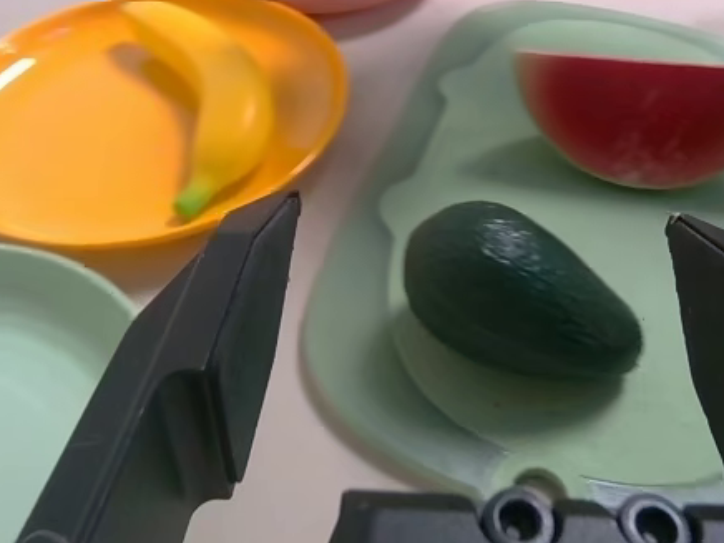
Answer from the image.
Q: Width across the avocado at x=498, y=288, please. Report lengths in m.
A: 0.050 meters
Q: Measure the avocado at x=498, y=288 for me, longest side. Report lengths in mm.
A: 87 millimeters
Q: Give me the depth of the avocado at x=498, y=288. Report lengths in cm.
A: 21.3 centimeters
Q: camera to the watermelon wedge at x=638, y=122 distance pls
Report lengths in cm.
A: 29.6 centimeters
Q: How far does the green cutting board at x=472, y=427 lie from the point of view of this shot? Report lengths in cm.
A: 23.3 centimeters
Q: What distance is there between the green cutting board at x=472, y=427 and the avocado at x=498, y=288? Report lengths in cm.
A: 5.7 centimeters
